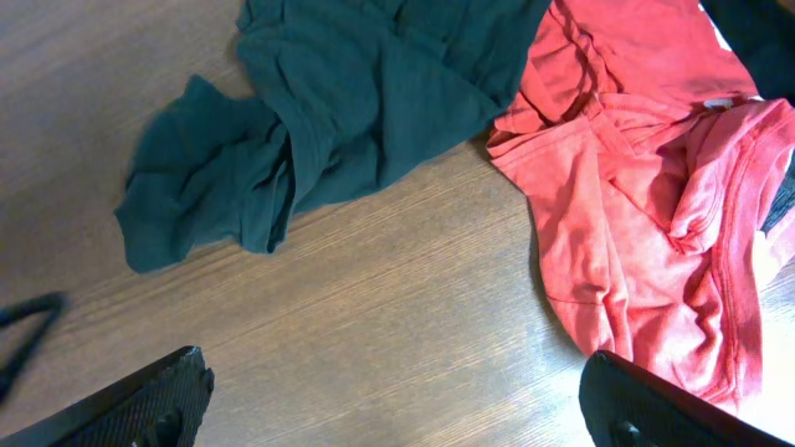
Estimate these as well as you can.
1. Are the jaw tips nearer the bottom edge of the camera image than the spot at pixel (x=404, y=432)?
no
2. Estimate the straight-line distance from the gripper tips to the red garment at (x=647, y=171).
334 millimeters
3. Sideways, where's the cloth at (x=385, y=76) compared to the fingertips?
left 10 millimeters
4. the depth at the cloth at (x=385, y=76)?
381 millimeters
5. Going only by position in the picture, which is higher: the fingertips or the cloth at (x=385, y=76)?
the cloth at (x=385, y=76)
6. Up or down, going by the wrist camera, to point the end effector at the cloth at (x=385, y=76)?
up
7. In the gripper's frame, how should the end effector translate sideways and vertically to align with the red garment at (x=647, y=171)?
right 213 millimeters, then down 30 millimeters
